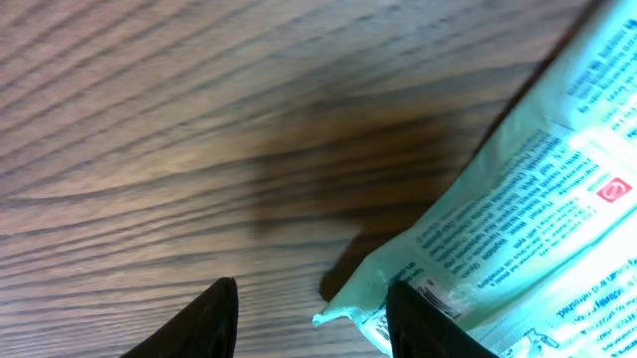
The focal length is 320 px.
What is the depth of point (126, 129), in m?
0.114
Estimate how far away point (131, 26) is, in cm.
10.5
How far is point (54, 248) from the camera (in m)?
0.131
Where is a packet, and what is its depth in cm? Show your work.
Pixel: (538, 199)
Endpoints: (473, 161), (578, 259)
Apparent size = √((578 − 473)² + (259 − 161)²) = 144 px
Physical size ≈ 3.9 cm
Distance from the camera = focal length × physical size / apparent size = 320 × 3.9 / 144 = 8.7 cm
